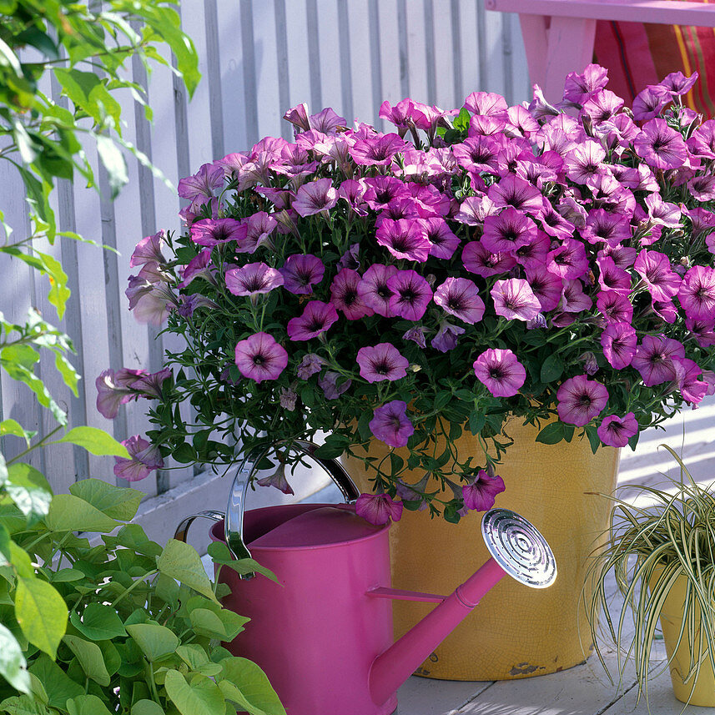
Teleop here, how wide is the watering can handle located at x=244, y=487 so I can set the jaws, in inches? Roughly 4.7 in
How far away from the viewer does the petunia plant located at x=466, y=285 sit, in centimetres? Roughly 145.2 cm
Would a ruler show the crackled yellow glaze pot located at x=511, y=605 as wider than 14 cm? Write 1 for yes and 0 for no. 1
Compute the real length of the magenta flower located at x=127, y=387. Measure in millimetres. Roughly 77 mm
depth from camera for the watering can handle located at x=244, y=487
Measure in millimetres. Roughly 1523 mm
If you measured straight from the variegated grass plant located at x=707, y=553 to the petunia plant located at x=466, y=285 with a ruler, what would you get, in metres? Roughly 0.401 m
